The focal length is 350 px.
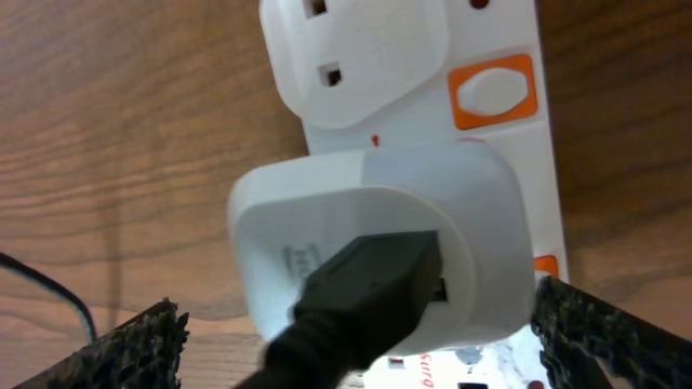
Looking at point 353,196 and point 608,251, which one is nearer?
point 353,196

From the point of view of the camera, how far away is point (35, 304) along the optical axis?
0.215 meters

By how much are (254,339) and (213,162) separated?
0.084 meters

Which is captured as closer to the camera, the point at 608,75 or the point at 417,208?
the point at 417,208

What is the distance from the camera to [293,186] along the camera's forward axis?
0.243ft

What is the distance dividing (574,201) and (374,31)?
0.260 feet

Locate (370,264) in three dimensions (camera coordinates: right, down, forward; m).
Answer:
(0.004, 0.010, 0.052)

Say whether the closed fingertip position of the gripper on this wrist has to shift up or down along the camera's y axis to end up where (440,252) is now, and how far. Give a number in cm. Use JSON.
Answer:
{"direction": "up", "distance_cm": 2.4}

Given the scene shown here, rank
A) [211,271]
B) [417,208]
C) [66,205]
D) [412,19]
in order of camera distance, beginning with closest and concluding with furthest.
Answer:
[417,208] < [412,19] < [211,271] < [66,205]

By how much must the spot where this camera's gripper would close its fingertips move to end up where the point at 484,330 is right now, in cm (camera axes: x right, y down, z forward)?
(2.8, -0.8, -2.7)

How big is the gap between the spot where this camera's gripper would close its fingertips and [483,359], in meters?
0.045

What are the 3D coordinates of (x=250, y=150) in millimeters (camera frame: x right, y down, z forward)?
(-37, -17, 141)

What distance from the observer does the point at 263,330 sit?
0.289ft

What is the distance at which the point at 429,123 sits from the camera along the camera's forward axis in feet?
0.299

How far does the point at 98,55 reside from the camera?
15.5cm

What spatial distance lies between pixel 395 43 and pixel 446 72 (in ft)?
0.048

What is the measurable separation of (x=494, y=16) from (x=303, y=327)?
83 millimetres

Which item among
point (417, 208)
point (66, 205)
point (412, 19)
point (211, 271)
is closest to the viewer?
point (417, 208)

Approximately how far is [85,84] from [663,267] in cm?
23.5

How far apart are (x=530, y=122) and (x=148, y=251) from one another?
0.173 meters

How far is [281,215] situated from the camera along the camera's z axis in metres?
0.074

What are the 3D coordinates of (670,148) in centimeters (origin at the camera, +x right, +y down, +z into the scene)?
(9.2, -1.2, 9.7)

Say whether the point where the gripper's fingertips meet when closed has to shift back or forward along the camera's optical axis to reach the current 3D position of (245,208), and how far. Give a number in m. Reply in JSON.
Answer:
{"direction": "back", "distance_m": 0.017}

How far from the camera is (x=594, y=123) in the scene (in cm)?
10.1

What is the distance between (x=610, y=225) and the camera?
0.348ft

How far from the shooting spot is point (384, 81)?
0.295 ft

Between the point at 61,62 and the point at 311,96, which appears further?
the point at 61,62
